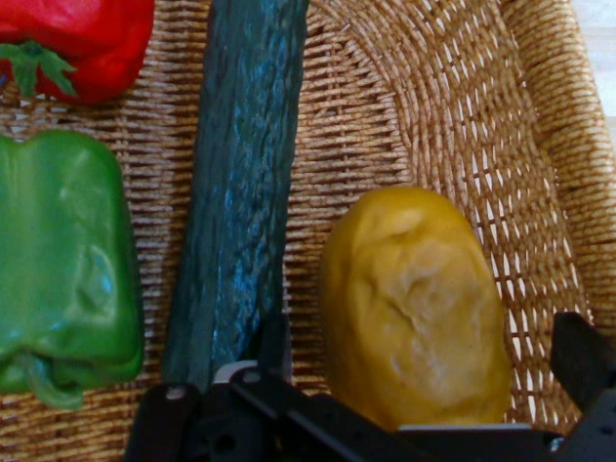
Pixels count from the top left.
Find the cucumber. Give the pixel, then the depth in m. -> (239,200), 0.19 m
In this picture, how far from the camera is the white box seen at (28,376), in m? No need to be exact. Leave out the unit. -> No white box in this image
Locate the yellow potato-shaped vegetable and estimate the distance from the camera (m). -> (415,304), 0.18 m
